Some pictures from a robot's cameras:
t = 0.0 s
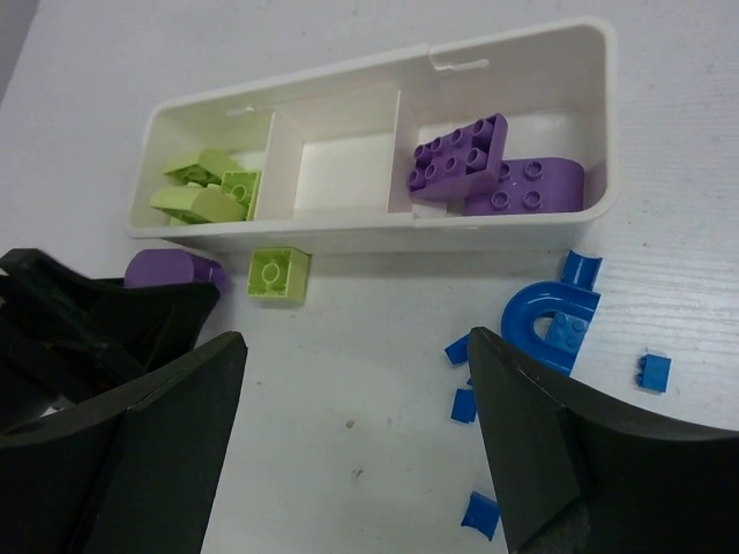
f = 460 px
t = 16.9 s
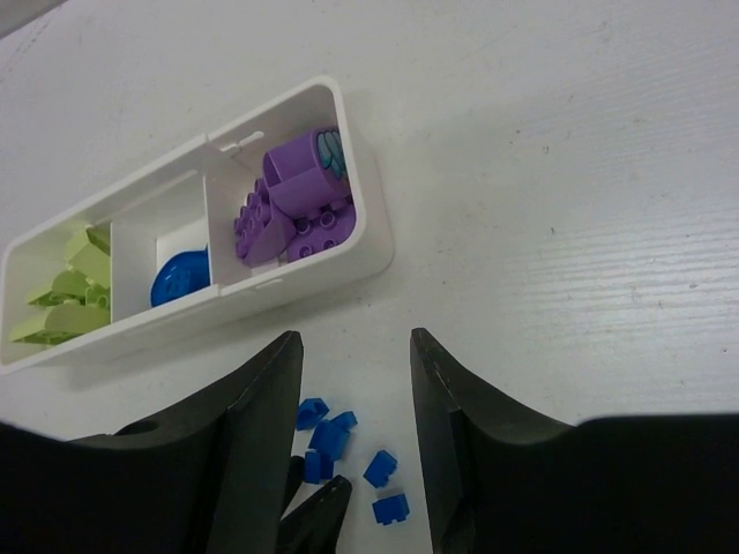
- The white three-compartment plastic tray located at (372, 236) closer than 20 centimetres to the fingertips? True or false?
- True
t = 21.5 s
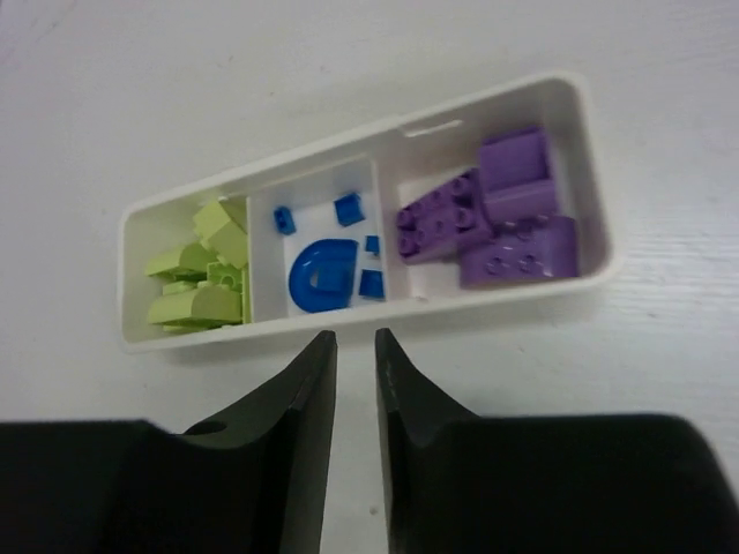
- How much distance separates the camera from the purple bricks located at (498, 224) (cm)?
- 21.6 centimetres
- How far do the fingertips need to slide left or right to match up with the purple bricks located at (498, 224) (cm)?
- 6.5 centimetres right
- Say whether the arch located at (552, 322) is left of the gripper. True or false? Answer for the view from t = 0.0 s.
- False
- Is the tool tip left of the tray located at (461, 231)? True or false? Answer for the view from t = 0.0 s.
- True
